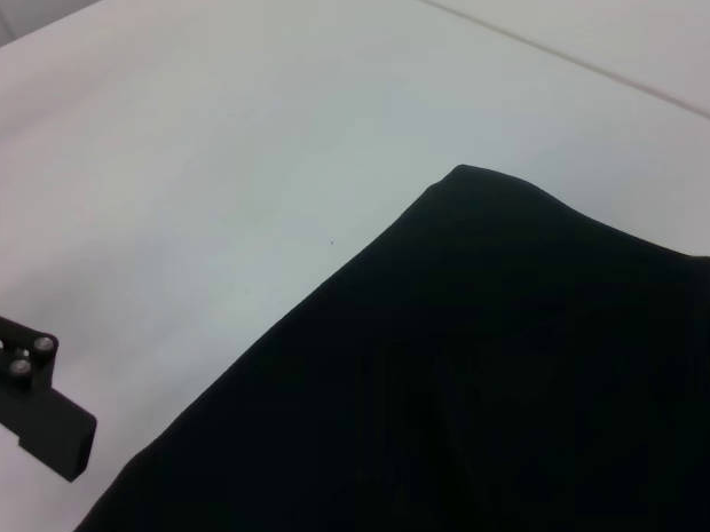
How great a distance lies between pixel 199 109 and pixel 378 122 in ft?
0.39

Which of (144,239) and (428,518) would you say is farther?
(144,239)

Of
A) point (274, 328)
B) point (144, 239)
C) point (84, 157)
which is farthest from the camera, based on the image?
point (84, 157)

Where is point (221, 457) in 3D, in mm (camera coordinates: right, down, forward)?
(-44, 64, 232)

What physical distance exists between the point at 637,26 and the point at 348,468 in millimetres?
322

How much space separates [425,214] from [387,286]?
47 millimetres

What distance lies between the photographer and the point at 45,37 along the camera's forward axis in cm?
54.2

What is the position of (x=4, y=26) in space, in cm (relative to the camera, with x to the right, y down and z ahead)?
(-29.9, -20.4, 59.9)

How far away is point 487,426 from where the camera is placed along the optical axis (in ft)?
0.80

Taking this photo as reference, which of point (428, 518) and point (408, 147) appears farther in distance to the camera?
point (408, 147)

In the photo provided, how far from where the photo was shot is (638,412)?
0.795 feet

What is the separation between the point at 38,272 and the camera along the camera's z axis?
13.99 inches

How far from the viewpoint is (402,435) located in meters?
0.24

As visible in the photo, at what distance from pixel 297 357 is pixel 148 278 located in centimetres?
11.4

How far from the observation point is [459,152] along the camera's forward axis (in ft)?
1.19

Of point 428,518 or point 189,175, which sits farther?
point 189,175

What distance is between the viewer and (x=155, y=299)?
12.92 inches

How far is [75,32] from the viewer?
53.8cm

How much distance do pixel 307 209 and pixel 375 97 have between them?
0.10 meters

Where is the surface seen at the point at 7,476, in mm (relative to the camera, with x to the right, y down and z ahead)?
(-136, 83, 275)

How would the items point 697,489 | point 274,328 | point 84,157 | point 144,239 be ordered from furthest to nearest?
1. point 84,157
2. point 144,239
3. point 274,328
4. point 697,489

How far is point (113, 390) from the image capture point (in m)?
0.29

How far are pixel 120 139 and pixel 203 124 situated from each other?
0.170 feet
